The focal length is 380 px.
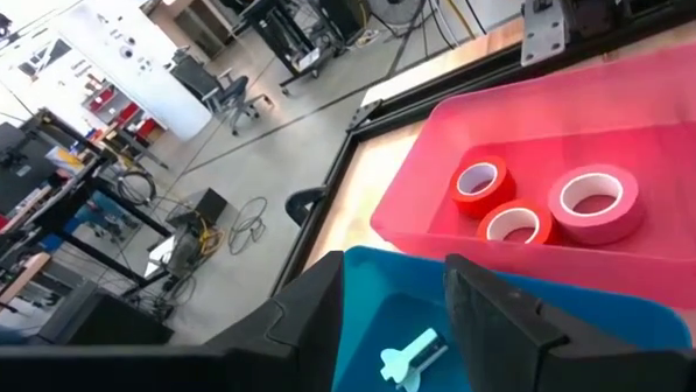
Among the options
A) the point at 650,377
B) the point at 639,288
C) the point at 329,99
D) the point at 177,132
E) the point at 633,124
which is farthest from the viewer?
the point at 177,132

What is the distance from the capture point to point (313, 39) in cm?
462.4

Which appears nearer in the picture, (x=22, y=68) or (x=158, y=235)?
(x=158, y=235)

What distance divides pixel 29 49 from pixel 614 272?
5700 mm

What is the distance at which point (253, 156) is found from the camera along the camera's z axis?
397.6 centimetres

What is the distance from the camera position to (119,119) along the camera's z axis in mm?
4890

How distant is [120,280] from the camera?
126.47 inches

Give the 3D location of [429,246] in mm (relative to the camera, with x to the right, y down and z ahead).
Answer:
(68, 42, 311)

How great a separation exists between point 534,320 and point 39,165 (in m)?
3.473

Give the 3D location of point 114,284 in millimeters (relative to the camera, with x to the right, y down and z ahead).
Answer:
(-1942, 735, 3174)

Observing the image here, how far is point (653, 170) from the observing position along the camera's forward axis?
28.9 centimetres

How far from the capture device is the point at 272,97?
16.615 ft

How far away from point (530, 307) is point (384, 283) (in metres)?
0.300

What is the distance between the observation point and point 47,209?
2.638 metres

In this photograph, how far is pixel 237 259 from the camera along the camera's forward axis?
2698 millimetres

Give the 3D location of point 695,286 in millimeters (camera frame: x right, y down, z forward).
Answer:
(186, 48, 194)

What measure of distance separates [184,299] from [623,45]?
2.976m

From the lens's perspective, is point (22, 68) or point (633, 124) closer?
point (633, 124)

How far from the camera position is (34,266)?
2.252m

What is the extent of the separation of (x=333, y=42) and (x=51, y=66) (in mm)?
3203

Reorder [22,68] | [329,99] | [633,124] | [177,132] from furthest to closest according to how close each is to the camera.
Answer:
[177,132]
[22,68]
[329,99]
[633,124]

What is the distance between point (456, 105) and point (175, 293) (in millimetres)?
3077

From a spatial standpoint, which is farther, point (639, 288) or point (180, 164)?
point (180, 164)
